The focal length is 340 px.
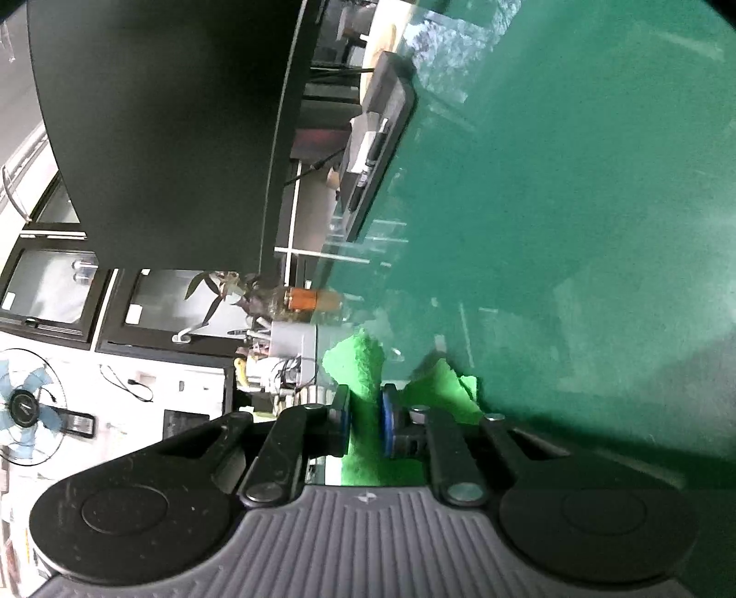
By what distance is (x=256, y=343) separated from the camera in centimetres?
65.1

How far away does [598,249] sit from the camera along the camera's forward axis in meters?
0.102

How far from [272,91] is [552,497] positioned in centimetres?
36.8

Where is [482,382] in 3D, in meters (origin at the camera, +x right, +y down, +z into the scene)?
(0.060, 0.035, 0.166)

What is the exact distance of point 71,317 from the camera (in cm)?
113.9

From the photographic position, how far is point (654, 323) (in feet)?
0.255

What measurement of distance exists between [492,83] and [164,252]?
500 millimetres

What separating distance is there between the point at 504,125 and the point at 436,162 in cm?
8.3

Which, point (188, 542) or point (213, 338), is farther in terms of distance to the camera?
point (213, 338)

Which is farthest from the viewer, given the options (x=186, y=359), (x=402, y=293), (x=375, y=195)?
(x=186, y=359)

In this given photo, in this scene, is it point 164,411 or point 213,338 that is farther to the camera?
point 213,338

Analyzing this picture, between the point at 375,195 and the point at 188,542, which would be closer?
the point at 188,542

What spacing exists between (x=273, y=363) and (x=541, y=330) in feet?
2.070

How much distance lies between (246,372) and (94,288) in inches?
43.00

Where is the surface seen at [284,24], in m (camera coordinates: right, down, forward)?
(-0.072, -0.257, 0.218)

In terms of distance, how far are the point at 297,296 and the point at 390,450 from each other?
633 mm

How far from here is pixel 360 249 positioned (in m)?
0.421

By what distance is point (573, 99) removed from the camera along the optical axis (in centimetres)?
10.7

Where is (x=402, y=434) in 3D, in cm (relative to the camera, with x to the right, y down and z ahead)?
(1.1, 3.5, 9.4)

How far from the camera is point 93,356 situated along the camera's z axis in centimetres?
104.6

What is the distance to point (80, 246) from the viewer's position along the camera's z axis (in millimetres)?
1268

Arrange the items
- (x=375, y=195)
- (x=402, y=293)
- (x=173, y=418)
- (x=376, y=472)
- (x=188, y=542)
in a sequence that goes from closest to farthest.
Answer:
(x=188, y=542), (x=376, y=472), (x=402, y=293), (x=375, y=195), (x=173, y=418)

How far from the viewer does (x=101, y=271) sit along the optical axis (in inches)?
47.99
